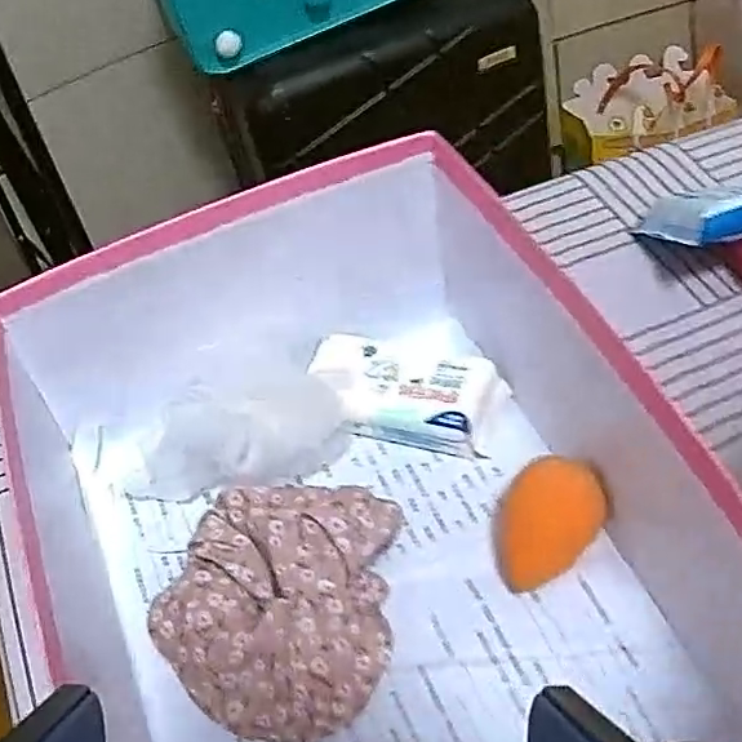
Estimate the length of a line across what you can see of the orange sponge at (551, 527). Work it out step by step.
Real size ≈ 4.0 cm
Edges: (504, 488), (584, 554)
Size in the image = sqrt((584 - 504)^2 + (554 - 488)^2) = 104 px
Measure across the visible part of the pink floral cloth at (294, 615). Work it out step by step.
Real size ≈ 9.1 cm
Edges: (152, 602), (388, 624)
Size in the image = sqrt((388 - 152)^2 + (624 - 602)^2) = 237 px
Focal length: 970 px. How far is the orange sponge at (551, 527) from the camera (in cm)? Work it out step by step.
Distance from the camera = focal length * real size / size in the image = 970 * 4.0 / 104 = 37.3 cm
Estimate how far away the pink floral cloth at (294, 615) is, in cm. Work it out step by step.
Distance from the camera = focal length * real size / size in the image = 970 * 9.1 / 237 = 37.2 cm
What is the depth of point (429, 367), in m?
0.424
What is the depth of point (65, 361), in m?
0.415
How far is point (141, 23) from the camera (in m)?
1.009
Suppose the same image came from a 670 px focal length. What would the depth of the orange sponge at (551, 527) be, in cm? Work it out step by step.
Distance from the camera = focal length * real size / size in the image = 670 * 4.0 / 104 = 25.8 cm
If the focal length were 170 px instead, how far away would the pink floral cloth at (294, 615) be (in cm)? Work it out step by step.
Distance from the camera = focal length * real size / size in the image = 170 * 9.1 / 237 = 6.5 cm
